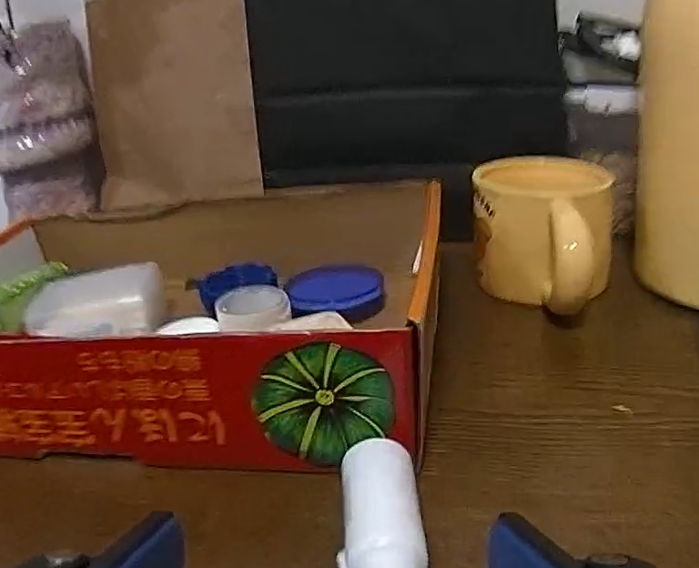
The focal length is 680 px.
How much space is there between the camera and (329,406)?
0.27m

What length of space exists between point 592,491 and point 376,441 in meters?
0.09

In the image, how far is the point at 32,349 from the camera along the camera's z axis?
0.28 metres

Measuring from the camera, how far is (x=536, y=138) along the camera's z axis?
1.654 ft

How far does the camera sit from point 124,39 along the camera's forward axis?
626 millimetres

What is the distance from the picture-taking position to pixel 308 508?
0.871 ft

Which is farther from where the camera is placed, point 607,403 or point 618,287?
point 618,287

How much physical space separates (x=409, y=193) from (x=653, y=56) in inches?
7.42

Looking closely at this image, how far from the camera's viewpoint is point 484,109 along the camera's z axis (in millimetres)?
508

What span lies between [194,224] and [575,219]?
271 mm

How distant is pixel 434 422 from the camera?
316 millimetres

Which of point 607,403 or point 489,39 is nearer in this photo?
point 607,403

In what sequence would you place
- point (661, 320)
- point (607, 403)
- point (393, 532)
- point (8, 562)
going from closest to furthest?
point (393, 532) → point (8, 562) → point (607, 403) → point (661, 320)

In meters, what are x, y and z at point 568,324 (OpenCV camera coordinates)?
(0.133, 0.023, 0.397)

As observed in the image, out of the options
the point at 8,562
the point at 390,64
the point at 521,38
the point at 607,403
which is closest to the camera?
the point at 8,562

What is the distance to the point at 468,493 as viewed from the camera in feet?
0.87

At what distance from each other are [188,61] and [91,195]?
7.78 inches

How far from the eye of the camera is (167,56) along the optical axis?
0.61m

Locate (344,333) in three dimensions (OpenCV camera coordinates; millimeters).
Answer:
(-2, 19, 254)

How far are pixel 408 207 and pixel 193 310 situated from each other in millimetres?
164

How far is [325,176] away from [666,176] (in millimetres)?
279

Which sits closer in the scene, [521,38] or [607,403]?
[607,403]

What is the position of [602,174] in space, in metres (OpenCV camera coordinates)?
(0.169, -0.077, 0.431)
